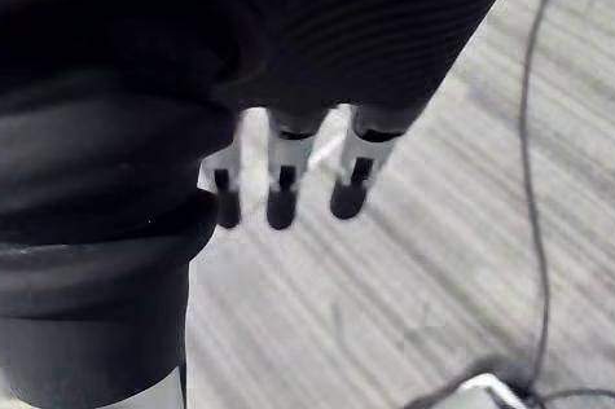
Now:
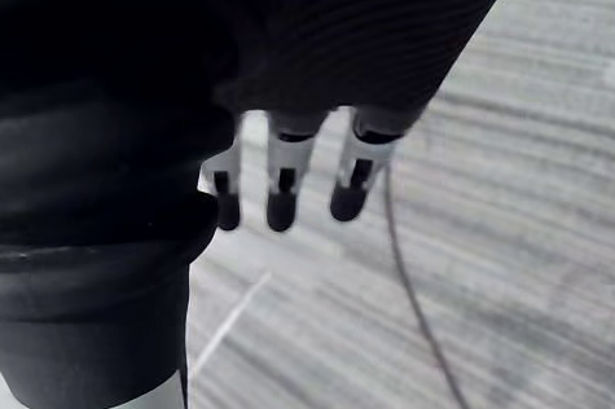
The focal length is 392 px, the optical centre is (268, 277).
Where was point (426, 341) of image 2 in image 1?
[526, 194]
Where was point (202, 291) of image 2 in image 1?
hidden
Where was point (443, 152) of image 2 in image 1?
[599, 10]
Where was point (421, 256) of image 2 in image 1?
[548, 115]
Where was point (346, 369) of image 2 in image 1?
[435, 211]
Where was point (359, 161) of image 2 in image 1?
on the gripper
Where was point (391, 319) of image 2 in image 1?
[499, 168]
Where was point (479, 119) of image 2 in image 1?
out of view
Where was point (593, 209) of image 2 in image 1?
out of view
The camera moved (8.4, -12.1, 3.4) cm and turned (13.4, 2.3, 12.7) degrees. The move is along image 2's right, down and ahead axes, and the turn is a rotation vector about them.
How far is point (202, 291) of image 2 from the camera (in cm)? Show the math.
In image 1: hidden, so can't triangulate
Depth by eye ≈ 59.8 cm
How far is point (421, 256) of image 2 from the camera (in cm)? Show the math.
In image 1: (548, 115)
Lens distortion: small
Corrected for the turn = (548, 115) rotated by (-13.4, -2.3, -12.7) degrees = (476, 168)
Disparity in y = 168 - 256 = -88 px
Pixels from centre = 168 - 277 = -109 px
Depth = (focal length × move down - pixels from centre × move ahead) / disparity = (392 × (-12.1) - (-109) × 3.4) / (-88) = (-4743.2 - (-370.6)) / (-88) = -4372.6 / (-88) = 49.7 cm
